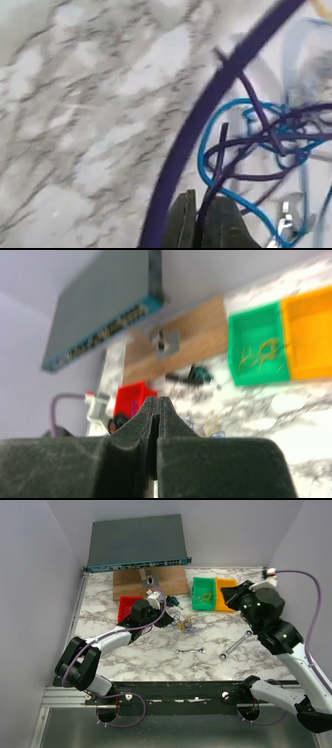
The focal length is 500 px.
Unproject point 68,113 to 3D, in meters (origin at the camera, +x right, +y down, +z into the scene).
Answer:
(-0.054, -0.006, 0.295)

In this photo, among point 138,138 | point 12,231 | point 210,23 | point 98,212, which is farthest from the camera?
point 210,23

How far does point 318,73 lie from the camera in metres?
0.395

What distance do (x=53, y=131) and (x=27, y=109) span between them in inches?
0.70

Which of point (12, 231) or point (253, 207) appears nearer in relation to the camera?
point (12, 231)

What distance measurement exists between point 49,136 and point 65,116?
1.5 centimetres

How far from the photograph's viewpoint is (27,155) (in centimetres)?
27.7

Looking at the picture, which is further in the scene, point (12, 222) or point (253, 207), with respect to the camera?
point (253, 207)

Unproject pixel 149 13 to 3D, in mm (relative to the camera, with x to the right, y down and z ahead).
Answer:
(-10, -73, 341)

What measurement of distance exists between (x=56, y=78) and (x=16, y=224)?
8.6 cm

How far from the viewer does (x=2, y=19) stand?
11.66 inches

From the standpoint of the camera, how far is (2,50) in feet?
0.953

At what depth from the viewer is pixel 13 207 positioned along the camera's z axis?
0.871 ft

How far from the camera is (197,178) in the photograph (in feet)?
1.029

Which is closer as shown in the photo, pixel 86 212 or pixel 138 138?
pixel 86 212

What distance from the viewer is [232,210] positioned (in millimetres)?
124

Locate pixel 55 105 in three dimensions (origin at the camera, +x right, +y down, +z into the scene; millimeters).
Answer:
(-61, -10, 293)

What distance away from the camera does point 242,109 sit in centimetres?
34.7

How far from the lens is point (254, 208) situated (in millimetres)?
326

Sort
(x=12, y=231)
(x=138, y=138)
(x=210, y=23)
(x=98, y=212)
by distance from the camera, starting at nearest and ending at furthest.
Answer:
(x=12, y=231)
(x=98, y=212)
(x=138, y=138)
(x=210, y=23)

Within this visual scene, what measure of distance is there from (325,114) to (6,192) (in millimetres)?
240

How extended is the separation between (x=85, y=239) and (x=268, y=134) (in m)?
0.149

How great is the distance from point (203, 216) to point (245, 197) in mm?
214
